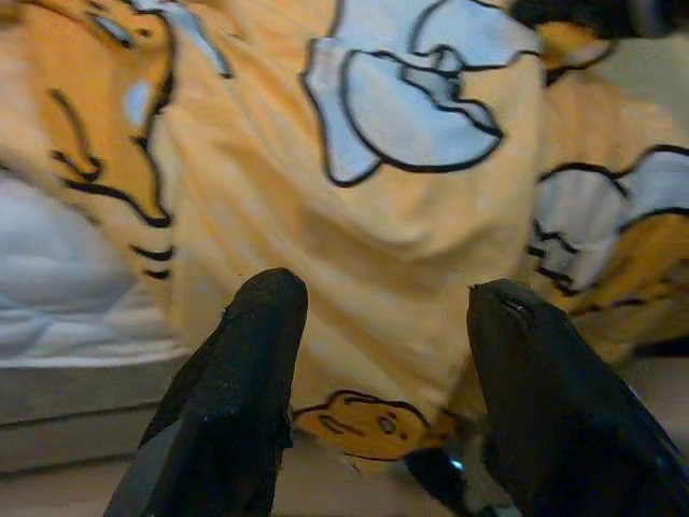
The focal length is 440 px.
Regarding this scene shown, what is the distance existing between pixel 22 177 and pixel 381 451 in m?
0.388

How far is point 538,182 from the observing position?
13.53 inches

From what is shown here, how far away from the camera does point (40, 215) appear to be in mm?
310

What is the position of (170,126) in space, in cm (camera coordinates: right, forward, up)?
(-12.0, 29.1, 9.0)

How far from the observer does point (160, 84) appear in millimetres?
294

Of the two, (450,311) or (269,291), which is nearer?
(269,291)

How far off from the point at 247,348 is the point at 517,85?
1.122 feet

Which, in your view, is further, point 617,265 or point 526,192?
point 617,265

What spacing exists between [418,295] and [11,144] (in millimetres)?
299

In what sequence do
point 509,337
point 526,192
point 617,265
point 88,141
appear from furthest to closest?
1. point 617,265
2. point 526,192
3. point 88,141
4. point 509,337

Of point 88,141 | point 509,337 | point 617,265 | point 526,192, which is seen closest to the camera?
point 509,337

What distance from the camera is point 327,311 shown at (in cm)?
32.3

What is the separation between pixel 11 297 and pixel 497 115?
39.4cm

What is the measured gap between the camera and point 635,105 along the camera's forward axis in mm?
370

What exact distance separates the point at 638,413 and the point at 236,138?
28.1 centimetres

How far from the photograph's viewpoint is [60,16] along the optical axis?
289mm

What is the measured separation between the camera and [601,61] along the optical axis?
0.385 m

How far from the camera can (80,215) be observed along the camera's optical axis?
307 mm

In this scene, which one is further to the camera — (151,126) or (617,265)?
(617,265)

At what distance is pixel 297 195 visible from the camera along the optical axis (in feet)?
0.971

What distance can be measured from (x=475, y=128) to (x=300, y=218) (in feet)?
0.473

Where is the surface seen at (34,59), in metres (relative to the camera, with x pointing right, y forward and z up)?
(-0.210, 0.289, 0.134)

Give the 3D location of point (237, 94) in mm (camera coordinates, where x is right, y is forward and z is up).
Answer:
(-82, 315, 121)
